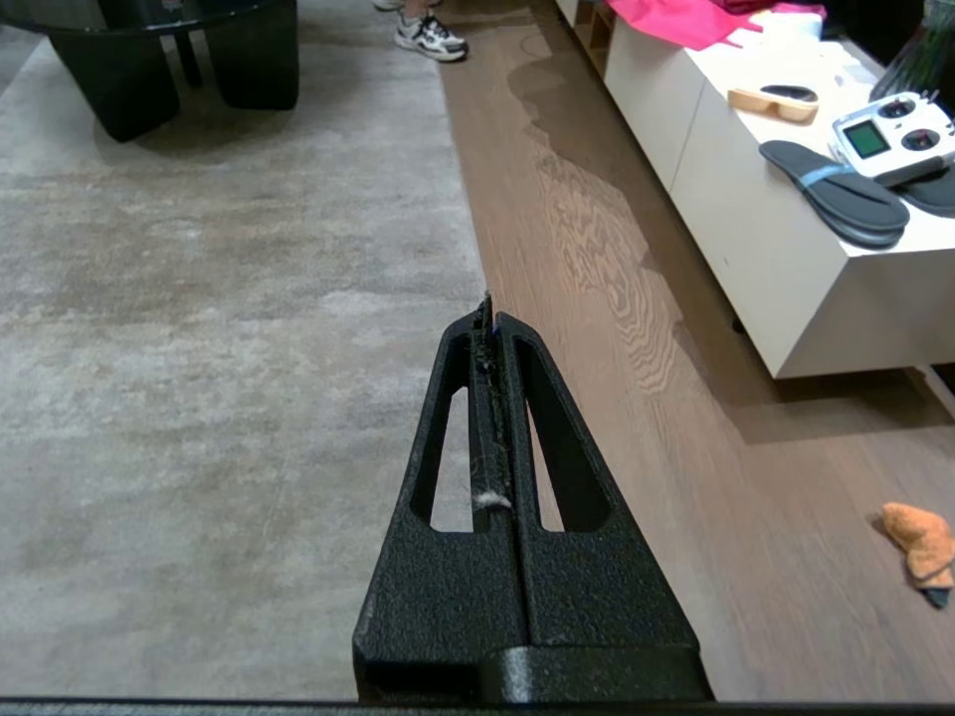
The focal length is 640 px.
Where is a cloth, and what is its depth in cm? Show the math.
Pixel: (920, 536)
Edges: (904, 555), (951, 531)
Size in the image = sqrt((951 - 904)^2 + (555 - 531)^2) = 53 px
True size: about 8.1 cm
Distance = focal length * true size / size in the image = 640 * 8.1 / 53 = 97.8 cm
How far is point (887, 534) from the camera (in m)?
1.084
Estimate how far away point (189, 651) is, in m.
0.973
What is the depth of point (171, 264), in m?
1.516
